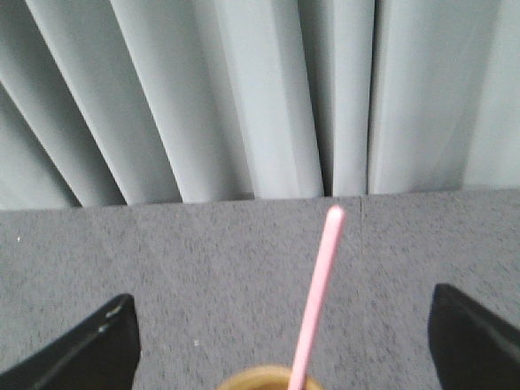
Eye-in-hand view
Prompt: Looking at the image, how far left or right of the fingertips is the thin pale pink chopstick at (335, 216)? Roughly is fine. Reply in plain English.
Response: That's 0.02 m right.

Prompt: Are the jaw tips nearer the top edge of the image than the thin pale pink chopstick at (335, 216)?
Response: No.

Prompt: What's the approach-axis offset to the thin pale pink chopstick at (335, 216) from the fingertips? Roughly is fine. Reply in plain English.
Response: 0.08 m forward.

